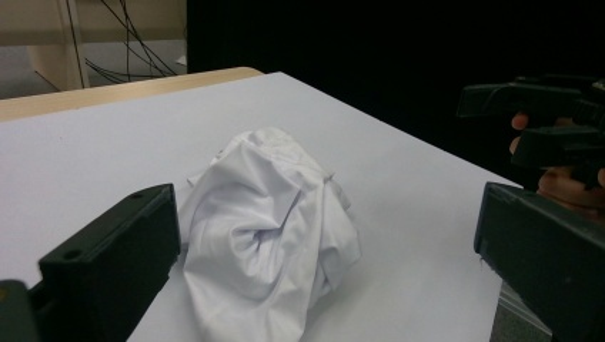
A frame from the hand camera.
**From this vantage point, how far off is the surface at [537, 271]?
(A) 6.5 cm (B) 10.2 cm**
(A) 6.5 cm

**With the surface at [131, 227] as zero, what's the depth of the surface at [587, 140]?
(A) 11.2 cm (B) 6.7 cm**
(A) 11.2 cm

**From the surface at [465, 110], how far is the surface at [308, 208]?
(A) 15.1 cm (B) 155.6 cm (C) 71.6 cm (D) 32.9 cm**
(A) 15.1 cm

**Which has the larger depth value, the surface at [465, 110] or the surface at [271, 83]?
(A) the surface at [271, 83] (B) the surface at [465, 110]**
(A) the surface at [271, 83]

